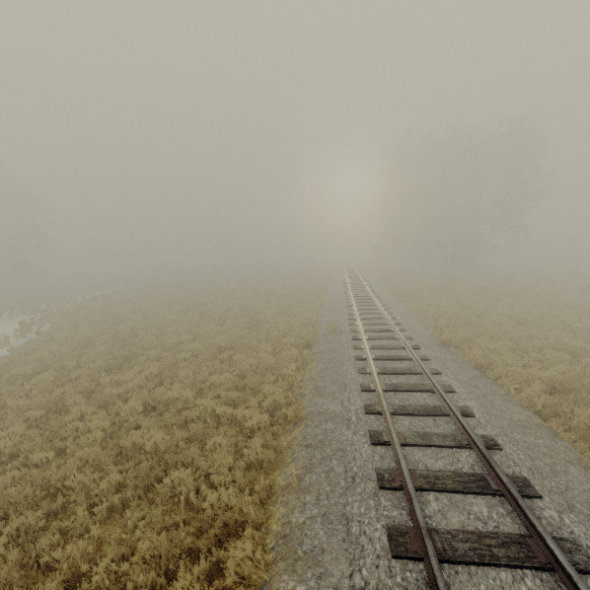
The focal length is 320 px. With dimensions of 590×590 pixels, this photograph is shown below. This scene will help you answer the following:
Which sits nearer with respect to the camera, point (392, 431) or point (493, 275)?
point (392, 431)

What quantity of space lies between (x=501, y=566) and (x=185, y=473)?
5227 mm

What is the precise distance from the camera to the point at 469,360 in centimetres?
1168

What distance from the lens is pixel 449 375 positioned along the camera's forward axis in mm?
10038

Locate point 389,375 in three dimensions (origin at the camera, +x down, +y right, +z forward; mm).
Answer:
(2502, 2941, 10187)

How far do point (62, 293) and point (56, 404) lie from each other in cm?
3283

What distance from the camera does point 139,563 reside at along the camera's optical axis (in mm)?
4638

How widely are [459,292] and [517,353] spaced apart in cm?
1455

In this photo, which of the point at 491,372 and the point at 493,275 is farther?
the point at 493,275

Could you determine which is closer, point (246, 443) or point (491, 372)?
point (246, 443)

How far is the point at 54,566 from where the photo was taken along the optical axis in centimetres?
503

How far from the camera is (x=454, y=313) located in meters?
19.0

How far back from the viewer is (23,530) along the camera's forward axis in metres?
5.43

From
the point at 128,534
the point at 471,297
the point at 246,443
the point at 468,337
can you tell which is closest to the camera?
the point at 128,534

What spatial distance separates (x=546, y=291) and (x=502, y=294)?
2.78 m

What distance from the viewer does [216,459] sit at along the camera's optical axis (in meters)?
6.91

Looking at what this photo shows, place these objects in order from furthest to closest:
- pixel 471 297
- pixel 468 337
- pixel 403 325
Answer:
pixel 471 297, pixel 403 325, pixel 468 337

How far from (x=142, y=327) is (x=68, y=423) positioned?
11.2 m

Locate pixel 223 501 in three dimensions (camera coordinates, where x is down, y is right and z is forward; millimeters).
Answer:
(3699, -1285, 5841)

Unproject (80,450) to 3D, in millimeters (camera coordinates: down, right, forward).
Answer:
(3545, -4890, 7333)

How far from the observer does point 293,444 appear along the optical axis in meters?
7.49

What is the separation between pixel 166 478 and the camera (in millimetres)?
6613
